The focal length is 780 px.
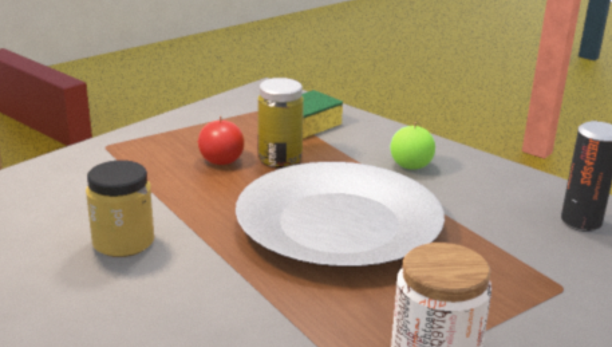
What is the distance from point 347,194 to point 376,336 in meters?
0.294

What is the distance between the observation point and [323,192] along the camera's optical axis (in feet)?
3.461

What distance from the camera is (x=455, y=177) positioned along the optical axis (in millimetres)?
1116

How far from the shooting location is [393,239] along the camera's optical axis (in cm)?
95.2

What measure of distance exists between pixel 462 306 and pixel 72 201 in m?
0.561

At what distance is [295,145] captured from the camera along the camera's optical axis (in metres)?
1.114

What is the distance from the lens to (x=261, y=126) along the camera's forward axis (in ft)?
3.625

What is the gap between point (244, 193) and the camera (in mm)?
1008

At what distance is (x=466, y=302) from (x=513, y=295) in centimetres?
19.3

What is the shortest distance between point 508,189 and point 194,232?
1.440 feet

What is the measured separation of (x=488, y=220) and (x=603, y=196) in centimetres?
14.5

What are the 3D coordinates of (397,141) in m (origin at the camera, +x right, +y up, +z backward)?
(0.130, 0.046, -1.112)

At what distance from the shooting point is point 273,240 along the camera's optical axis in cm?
92.5

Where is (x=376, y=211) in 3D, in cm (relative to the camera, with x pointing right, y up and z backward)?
(9.2, -4.9, -101.4)

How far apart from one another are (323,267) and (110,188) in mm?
254

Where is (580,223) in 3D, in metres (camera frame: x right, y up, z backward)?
(0.348, -0.063, -0.980)

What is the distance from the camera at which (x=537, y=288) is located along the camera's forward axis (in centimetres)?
87.2

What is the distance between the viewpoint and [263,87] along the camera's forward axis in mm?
1086
